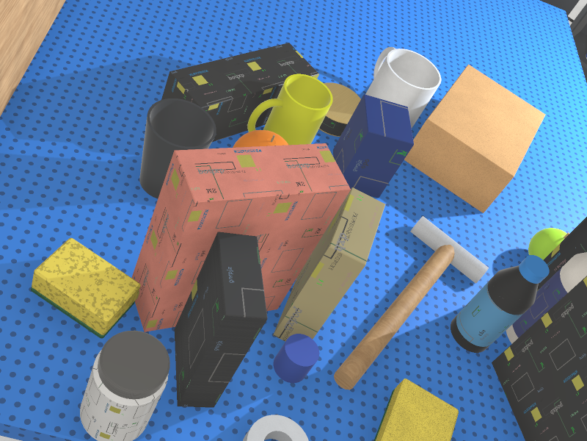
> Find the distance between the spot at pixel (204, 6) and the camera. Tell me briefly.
46.2 inches or so.
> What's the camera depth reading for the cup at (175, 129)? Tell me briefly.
Somewhere near 35.0 inches.
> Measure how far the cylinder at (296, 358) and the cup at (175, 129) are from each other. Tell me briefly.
It's about 12.2 inches.
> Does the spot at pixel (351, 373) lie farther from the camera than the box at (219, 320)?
Yes.
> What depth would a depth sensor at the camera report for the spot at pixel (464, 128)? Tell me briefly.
The camera is 42.0 inches from the spot at pixel (464, 128).
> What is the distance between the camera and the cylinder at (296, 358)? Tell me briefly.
The camera is 30.4 inches from the cylinder at (296, 358).
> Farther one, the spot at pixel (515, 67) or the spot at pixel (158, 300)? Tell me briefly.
The spot at pixel (515, 67) is the more distant one.
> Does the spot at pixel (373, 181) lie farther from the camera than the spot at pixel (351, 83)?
No.
